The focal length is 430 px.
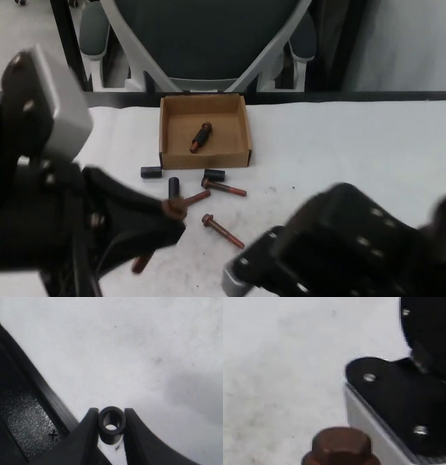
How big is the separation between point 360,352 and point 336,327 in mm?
52

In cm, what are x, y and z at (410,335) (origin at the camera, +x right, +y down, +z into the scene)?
(3.6, -2.1, 19.9)

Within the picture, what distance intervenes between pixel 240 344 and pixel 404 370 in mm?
349

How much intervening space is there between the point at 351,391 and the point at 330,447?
9.6cm

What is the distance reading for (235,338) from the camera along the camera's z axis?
0.525 meters

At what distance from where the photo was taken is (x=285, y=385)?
481 millimetres

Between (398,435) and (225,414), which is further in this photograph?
(225,414)

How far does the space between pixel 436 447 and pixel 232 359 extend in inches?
13.90

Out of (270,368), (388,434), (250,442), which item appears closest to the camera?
(388,434)

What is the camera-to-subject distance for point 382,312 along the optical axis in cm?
56.9

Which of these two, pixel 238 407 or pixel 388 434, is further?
pixel 238 407

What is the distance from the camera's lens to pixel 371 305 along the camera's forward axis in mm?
578

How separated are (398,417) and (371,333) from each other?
0.365 metres

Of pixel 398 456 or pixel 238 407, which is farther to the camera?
pixel 238 407

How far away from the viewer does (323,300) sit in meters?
0.580

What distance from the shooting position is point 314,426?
0.446m

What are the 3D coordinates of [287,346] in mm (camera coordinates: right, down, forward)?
(-58, -42, 520)

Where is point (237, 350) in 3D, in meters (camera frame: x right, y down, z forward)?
(-0.116, -0.036, 0.511)

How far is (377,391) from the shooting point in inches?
7.65

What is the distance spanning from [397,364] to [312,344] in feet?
1.064

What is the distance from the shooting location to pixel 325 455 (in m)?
0.102

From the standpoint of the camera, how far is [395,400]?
190 millimetres

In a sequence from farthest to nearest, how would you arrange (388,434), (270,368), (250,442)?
(270,368)
(250,442)
(388,434)
